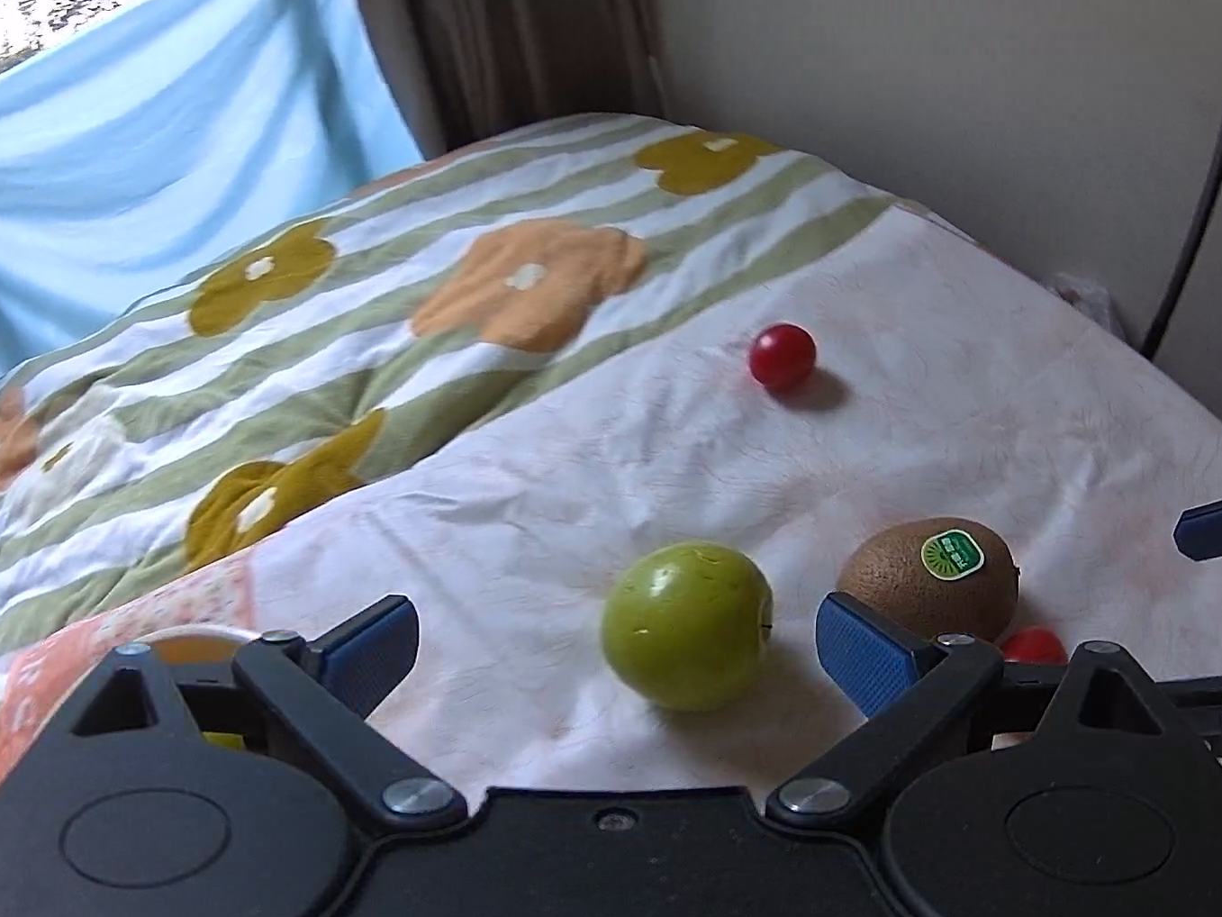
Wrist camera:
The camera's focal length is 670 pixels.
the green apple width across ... 52 millimetres.
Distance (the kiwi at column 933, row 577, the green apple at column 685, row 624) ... 81 millimetres.
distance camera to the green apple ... 189 millimetres.
